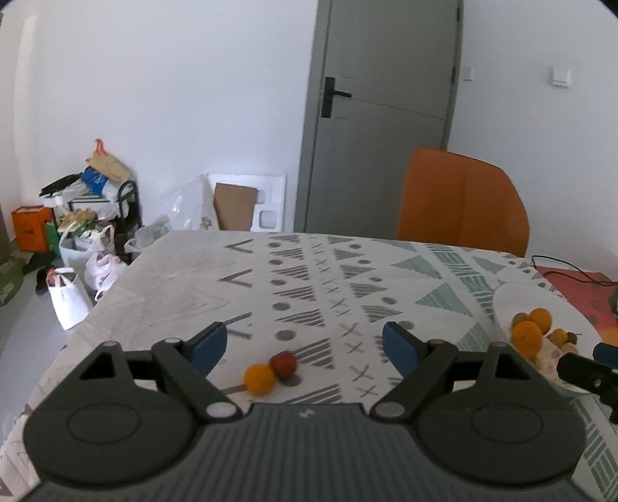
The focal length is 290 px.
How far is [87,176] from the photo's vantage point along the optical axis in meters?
1.255

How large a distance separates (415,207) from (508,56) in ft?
3.696

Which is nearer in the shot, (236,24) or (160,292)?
(160,292)

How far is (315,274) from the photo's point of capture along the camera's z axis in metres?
0.369

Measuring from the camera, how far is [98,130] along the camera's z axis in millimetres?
1319

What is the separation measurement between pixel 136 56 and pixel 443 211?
1775 mm

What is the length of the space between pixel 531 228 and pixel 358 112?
1.070m

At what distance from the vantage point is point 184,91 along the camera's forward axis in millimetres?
1301

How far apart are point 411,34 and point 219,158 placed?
135.0 cm

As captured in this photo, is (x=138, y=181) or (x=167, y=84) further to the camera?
(x=138, y=181)

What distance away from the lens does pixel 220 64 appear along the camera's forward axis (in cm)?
125.1

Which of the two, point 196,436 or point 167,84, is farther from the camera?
point 167,84

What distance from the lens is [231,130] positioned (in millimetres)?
1442

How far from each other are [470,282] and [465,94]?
4.929ft

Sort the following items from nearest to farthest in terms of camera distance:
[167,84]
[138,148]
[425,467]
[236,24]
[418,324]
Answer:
[425,467]
[418,324]
[236,24]
[167,84]
[138,148]

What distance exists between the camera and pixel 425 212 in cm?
66.8

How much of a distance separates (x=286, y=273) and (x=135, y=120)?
161.7 centimetres

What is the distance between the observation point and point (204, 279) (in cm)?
33.5

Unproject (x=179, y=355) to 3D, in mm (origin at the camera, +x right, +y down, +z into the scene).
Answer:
(-42, 32, 84)

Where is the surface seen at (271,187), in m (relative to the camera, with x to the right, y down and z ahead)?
(-0.201, -0.404, 1.595)

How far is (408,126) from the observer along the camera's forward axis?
1480mm

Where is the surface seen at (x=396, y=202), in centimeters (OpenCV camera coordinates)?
(55.6, -34.9, 169.9)

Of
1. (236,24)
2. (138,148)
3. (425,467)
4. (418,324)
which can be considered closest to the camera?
(425,467)
